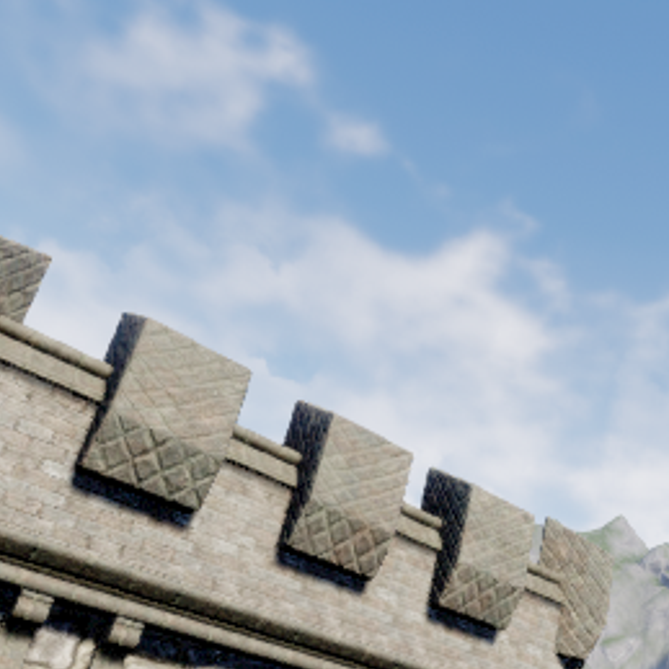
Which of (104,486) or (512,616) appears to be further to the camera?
(512,616)

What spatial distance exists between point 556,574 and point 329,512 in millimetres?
4796

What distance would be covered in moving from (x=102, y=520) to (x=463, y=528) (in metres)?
4.86

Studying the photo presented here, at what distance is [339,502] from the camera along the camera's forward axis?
10.4 m

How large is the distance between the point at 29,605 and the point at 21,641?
0.43 meters

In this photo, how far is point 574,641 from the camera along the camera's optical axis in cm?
1231

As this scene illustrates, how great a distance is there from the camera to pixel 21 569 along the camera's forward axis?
8.90m

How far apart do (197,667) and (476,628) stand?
4.14 m

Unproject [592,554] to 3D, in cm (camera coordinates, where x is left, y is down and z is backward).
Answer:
(-434, 375, -1301)

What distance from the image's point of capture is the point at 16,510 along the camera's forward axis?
8.95 metres

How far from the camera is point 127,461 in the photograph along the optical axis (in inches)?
368

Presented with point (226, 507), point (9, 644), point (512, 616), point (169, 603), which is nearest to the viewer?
point (9, 644)

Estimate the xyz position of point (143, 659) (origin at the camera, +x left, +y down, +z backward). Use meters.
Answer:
(2.15, 3.82, -9.57)

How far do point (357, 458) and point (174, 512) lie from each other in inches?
93.9

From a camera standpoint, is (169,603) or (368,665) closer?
(169,603)

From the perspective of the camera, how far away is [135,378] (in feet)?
31.2

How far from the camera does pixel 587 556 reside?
13009mm

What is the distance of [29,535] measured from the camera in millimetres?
8877

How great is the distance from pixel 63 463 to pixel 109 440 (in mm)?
566

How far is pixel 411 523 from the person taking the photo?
38.1 ft

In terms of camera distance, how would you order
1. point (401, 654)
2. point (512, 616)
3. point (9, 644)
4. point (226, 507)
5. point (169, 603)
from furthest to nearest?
point (512, 616), point (401, 654), point (226, 507), point (169, 603), point (9, 644)

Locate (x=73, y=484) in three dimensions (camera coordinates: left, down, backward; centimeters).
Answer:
(273, 171, -933)

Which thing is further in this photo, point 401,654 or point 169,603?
point 401,654
